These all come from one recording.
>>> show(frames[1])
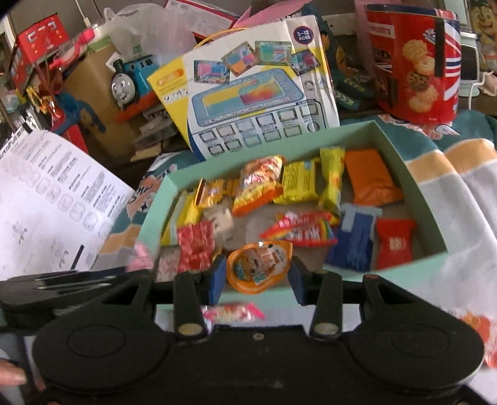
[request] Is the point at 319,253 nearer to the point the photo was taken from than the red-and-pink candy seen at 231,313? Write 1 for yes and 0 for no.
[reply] 0
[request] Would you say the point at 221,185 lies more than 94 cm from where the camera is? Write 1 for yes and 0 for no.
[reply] 0
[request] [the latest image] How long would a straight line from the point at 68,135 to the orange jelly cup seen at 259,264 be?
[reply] Roughly 87.5 cm
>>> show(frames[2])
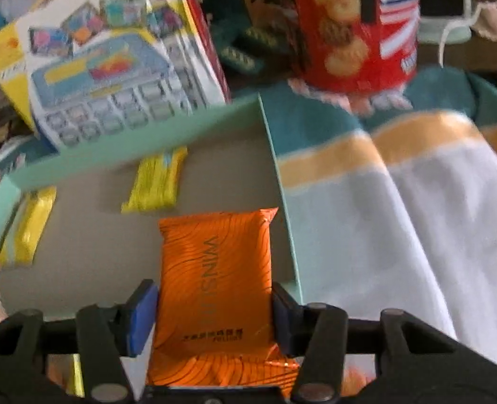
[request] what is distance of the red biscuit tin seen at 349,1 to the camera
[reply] Roughly 33.5 cm
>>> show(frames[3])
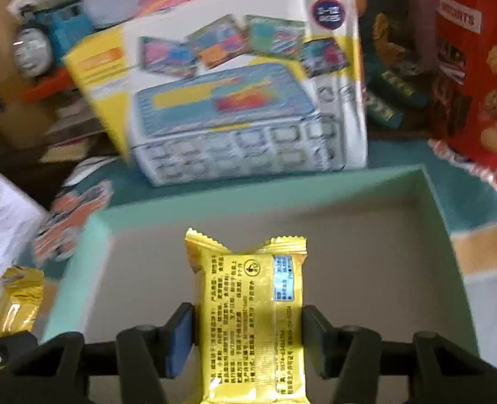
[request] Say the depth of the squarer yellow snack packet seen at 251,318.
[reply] Roughly 12.8 cm
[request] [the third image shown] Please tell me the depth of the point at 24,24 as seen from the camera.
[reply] Roughly 47.6 cm
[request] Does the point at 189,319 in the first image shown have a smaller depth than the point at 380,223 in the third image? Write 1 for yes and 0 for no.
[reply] 1
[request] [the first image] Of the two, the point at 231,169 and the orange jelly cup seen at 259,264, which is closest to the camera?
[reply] The orange jelly cup seen at 259,264
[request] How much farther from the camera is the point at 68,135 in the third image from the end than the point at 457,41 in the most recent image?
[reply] 30.7 cm
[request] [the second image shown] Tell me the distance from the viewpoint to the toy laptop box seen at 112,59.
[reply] Roughly 40.0 cm
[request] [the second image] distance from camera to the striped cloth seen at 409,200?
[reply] Roughly 32.2 cm
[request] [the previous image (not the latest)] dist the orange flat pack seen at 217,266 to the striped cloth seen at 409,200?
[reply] Roughly 24.8 cm
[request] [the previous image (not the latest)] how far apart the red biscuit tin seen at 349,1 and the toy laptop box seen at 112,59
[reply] Roughly 29.8 cm
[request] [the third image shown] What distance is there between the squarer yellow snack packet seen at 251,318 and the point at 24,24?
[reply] Roughly 67.0 cm
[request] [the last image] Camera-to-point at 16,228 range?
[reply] Roughly 50.0 cm
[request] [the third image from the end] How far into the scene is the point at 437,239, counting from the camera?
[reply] Roughly 17.2 cm
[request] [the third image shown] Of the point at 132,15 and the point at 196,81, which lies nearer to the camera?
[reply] The point at 196,81
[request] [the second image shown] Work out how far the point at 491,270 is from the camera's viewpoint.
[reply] Roughly 25.9 cm
